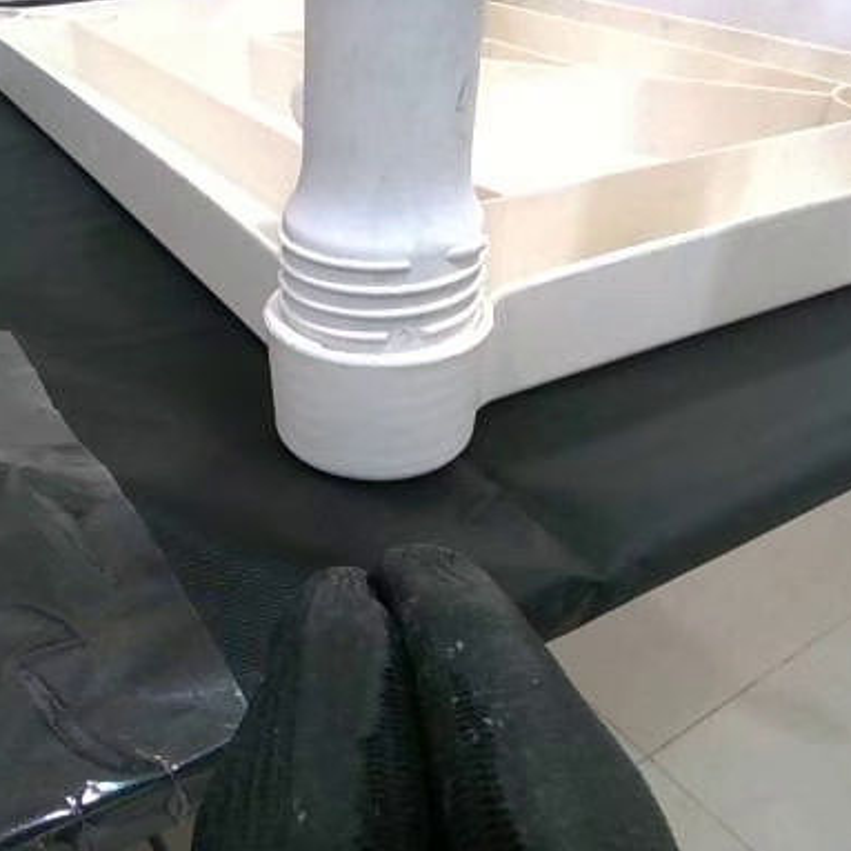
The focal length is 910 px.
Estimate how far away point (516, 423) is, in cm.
22.2
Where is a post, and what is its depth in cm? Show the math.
Position in the image: (381, 316)
Endpoints: (283, 221), (481, 221)
Size in the image = 481 − 283 = 198 px
Real size ≈ 3.9 cm
Distance from the camera = focal length × real size ÷ size in the image = 910 × 3.9 ÷ 198 = 17.9 cm
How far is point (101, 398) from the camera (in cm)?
23.0
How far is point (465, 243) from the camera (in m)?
0.178
